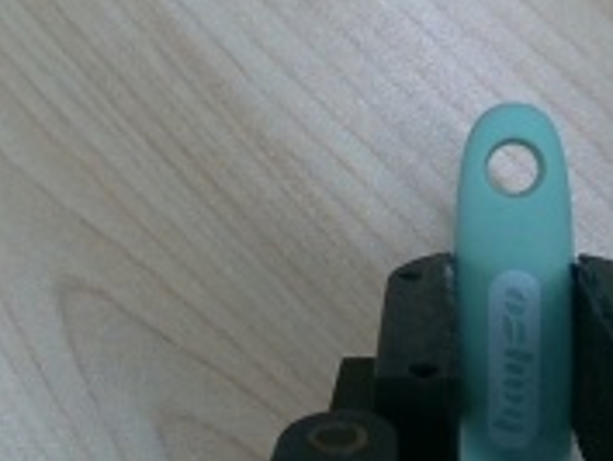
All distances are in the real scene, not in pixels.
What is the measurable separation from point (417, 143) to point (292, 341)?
0.040 meters

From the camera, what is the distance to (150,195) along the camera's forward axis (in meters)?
0.137

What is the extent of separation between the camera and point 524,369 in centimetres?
9.3

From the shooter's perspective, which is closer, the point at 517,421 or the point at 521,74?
the point at 517,421

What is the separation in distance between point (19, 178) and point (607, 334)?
10.5 cm

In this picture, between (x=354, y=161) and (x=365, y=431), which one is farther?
(x=354, y=161)

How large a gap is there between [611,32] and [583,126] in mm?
17

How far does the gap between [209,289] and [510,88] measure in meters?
0.062

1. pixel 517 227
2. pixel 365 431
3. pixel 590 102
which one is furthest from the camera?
pixel 590 102

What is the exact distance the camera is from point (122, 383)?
135 mm

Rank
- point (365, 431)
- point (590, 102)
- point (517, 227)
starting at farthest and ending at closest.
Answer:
1. point (590, 102)
2. point (517, 227)
3. point (365, 431)

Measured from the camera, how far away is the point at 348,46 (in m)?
0.133

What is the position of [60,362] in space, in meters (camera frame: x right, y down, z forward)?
(-0.041, 0.023, 0.137)

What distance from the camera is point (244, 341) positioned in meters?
0.132

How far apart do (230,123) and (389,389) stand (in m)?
0.074

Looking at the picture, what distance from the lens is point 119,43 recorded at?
5.53 inches

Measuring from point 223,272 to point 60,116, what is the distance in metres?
0.039

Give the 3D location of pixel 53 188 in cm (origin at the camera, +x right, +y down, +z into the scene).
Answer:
(-4.2, -0.7, 14.0)

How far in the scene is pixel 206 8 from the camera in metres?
0.138

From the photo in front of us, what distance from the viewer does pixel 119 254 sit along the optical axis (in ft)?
0.450

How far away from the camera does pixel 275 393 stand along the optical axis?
0.429 ft

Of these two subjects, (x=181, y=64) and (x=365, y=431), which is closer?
(x=365, y=431)

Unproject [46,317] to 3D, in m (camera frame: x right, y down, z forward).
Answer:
(-0.043, 0.015, 0.138)
